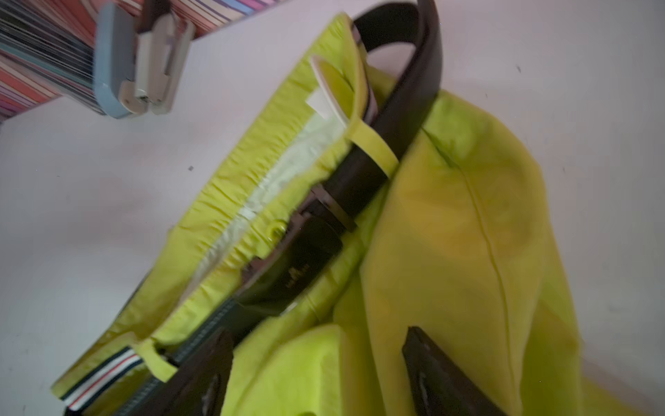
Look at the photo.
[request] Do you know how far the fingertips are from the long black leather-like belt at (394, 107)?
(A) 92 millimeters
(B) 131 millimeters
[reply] B
